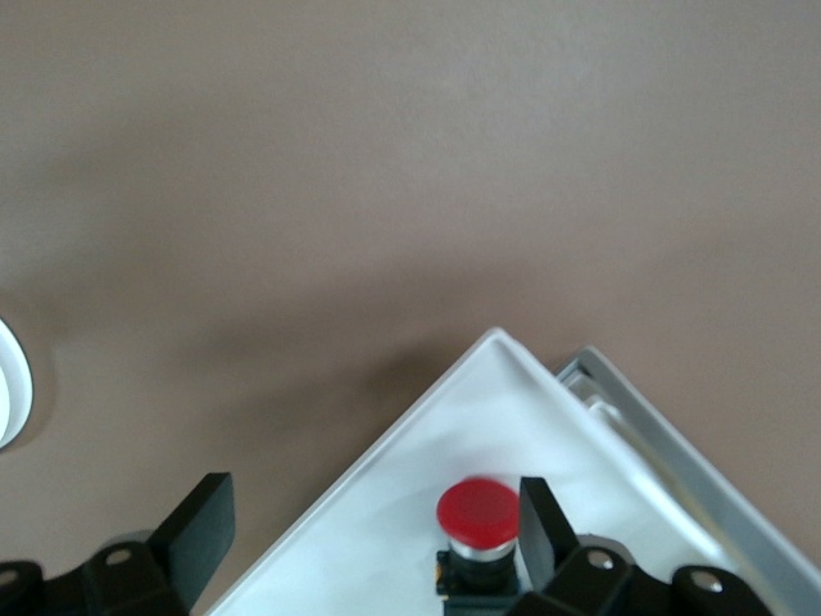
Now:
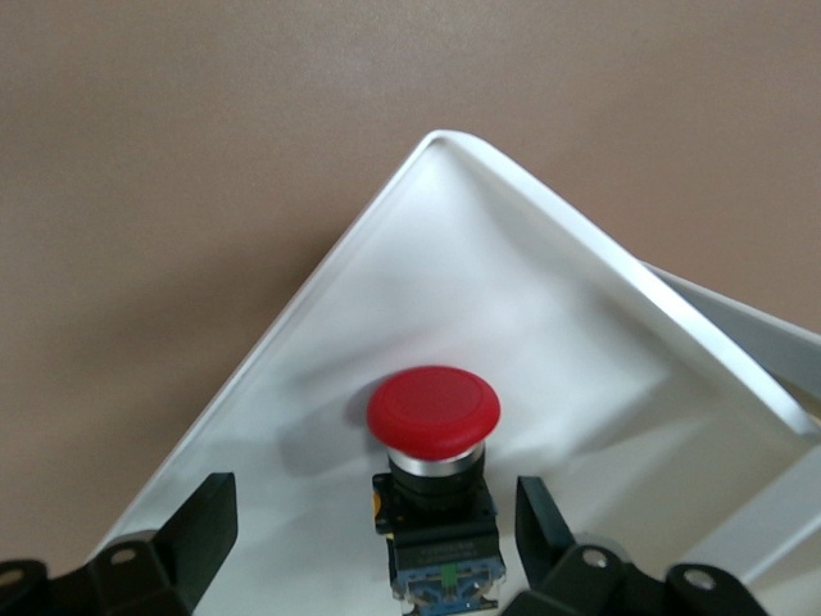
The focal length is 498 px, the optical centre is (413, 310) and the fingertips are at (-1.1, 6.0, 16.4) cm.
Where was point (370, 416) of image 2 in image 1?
[438, 510]
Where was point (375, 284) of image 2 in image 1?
[448, 422]
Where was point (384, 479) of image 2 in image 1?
[444, 555]
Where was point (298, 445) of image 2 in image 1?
[387, 521]
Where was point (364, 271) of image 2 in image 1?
[441, 414]
